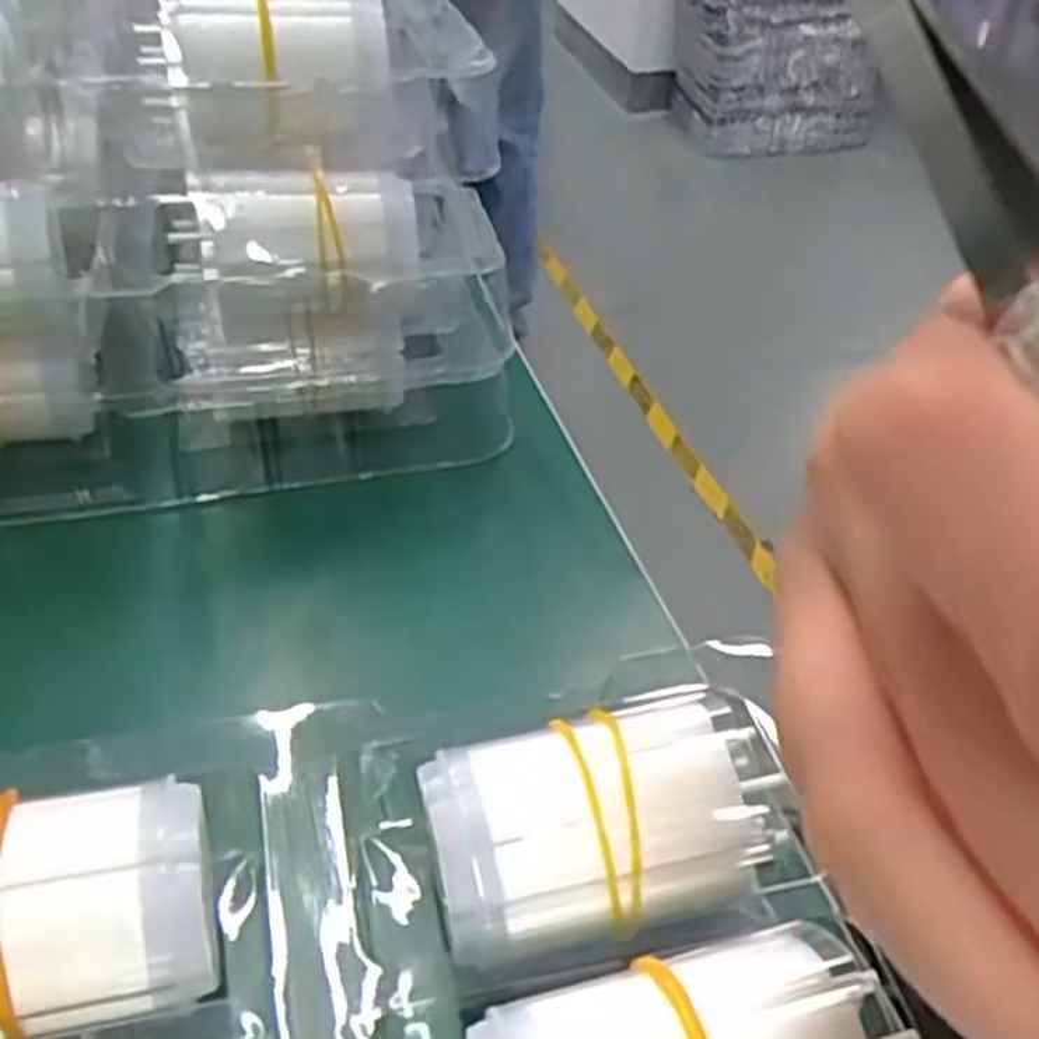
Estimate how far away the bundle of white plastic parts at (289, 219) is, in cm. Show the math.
Edges: (197, 220), (417, 230)
Physical span ≈ 5.9 cm
Apparent span = √((417 - 197)² + (230 - 220)²) = 220 px
Focal length ≈ 1060 px
Depth = focal length · physical span / apparent span = 1060 · 5.9 / 220 = 28.4 cm
